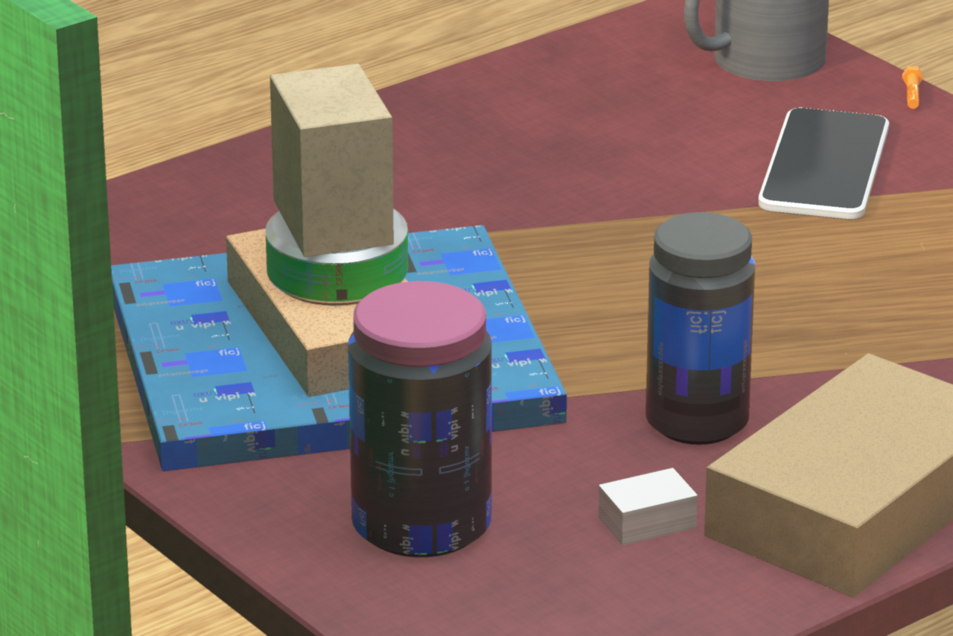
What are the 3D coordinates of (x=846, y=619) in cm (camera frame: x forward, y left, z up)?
(202.1, -20.1, -16.4)

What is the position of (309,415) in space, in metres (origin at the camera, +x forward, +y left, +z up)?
(2.160, 0.097, -0.057)

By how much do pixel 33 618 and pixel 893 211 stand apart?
0.884 meters

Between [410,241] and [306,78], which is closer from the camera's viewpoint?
[306,78]

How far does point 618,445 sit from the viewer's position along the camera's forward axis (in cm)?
217.1

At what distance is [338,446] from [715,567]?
0.806 ft

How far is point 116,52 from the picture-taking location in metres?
4.138

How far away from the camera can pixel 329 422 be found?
2.155 m

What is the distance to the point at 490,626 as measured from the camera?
2008 millimetres

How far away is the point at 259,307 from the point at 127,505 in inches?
6.64

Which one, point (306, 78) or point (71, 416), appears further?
point (306, 78)

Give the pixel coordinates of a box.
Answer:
(841, 477)

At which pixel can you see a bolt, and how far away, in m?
(913, 85), 2.568 m

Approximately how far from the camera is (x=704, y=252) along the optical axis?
211.1cm

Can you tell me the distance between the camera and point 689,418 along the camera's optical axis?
2.157 meters

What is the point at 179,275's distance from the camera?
7.572ft

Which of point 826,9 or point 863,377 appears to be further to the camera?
point 826,9

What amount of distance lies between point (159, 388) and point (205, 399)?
30 millimetres

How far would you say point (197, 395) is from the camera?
7.152ft
